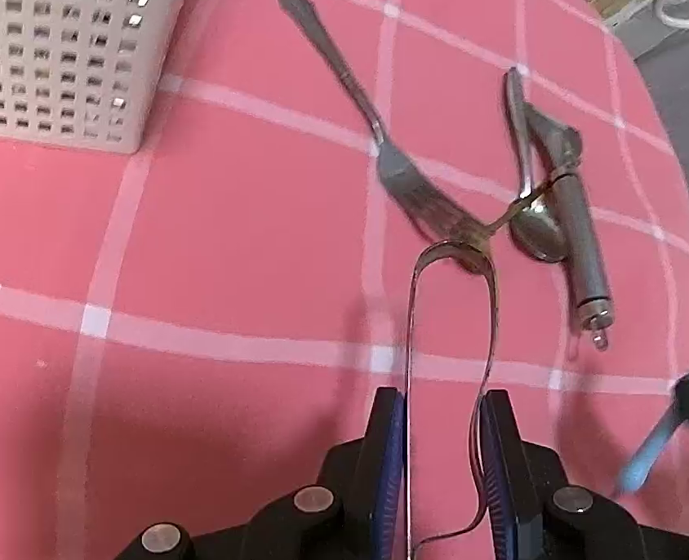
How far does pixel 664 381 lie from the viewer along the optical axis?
0.840 feet

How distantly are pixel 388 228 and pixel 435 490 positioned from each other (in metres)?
0.111

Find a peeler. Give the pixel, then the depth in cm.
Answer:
[575, 214], 25.8 cm

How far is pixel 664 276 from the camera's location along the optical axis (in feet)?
0.933

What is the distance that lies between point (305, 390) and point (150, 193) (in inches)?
3.63

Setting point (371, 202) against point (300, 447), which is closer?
point (300, 447)

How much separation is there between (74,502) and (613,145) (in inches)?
14.92

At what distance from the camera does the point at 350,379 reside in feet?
0.591

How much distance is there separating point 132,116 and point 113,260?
0.161 feet

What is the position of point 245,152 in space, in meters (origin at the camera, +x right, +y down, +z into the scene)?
(-0.042, -0.052, 0.202)

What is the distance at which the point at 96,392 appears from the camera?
0.472 ft

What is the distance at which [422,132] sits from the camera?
0.819 ft

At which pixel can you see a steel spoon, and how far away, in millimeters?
(531, 189), 269 millimeters

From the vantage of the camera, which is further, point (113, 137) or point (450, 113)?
point (450, 113)

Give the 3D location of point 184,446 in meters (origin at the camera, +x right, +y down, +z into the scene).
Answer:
(-0.052, 0.052, 0.149)

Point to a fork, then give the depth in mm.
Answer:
(366, 114), 237 mm

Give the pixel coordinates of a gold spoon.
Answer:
(491, 229)

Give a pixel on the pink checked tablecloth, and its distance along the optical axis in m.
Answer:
(203, 238), 0.181 m

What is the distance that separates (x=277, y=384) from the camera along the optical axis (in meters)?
0.169

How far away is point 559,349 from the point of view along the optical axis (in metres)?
0.231

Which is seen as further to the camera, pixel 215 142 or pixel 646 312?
pixel 646 312

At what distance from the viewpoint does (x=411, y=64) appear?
10.42 inches
